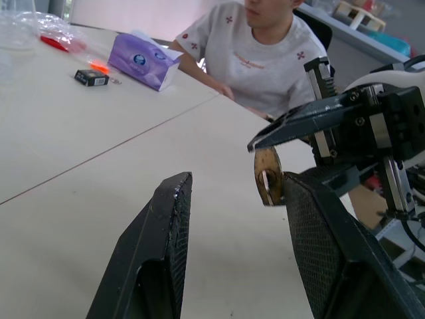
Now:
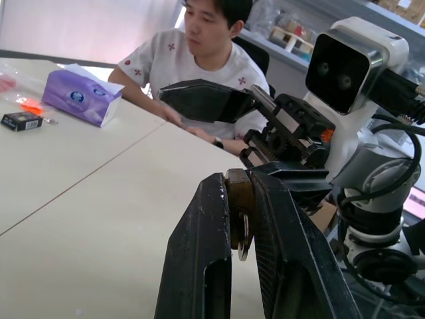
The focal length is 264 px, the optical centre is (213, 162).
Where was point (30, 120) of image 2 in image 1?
[98, 77]
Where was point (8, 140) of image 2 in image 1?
[80, 93]
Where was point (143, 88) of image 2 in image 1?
[198, 63]
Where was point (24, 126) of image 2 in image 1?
[93, 82]
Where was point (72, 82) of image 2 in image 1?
[136, 45]
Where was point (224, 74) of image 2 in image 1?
[282, 48]
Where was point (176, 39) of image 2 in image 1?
[235, 12]
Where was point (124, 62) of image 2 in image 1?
[182, 35]
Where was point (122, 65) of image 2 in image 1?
[179, 39]
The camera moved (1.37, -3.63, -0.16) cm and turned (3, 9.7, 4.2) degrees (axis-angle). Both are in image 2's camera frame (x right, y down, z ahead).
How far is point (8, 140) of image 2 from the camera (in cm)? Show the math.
In image 1: (80, 93)
Lens distortion: small
With the camera's turn undone = (80, 93) rotated by (-3, -9.7, -4.2) degrees = (15, 113)
Disparity in y = 113 - 140 = -27 px
Pixels from centre = 113 - 162 = -49 px
Depth = (focal length × move down - pixels from centre × move ahead) / disparity = (264 × (-3.63) - (-49) × (-0.16)) / (-27) = (-958.32 - 7.84) / (-27) = -966.16 / (-27) = 35.8 cm
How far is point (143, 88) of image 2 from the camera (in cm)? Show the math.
In image 1: (198, 63)
Lens distortion: small
With the camera's turn undone = (198, 63) rotated by (-3, -9.7, -4.2) degrees = (146, 79)
Disparity in y = 79 - 88 = -9 px, too small to triangulate
Depth by eye ≈ 97.0 cm
